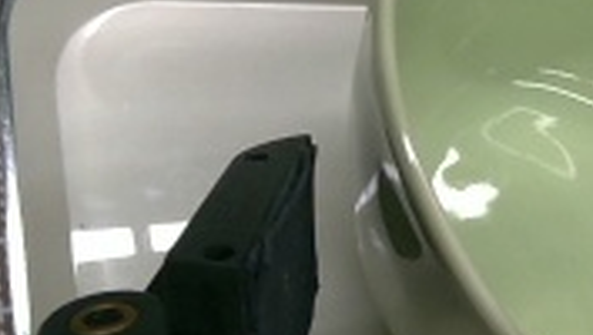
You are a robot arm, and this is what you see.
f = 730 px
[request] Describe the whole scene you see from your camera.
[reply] A shiny bowl with a pale green inside fills the right side of the view, cut off by the edge. My dark gripper reaches up from the bottom, beside the bowl. Behind them is a smooth, pale surface like a basin or tray, with bright reflections on it.
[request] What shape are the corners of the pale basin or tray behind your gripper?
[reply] Smoothly rounded
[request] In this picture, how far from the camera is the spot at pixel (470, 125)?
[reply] approximately 158mm
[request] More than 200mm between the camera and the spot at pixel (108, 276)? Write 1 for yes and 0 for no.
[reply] 0
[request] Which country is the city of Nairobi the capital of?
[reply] Nairobi is the capital of Kenya.
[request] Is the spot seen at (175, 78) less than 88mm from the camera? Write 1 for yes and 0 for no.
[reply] 0
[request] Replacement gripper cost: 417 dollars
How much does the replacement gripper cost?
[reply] 417 dollars
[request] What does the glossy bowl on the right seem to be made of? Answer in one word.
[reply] Ceramic
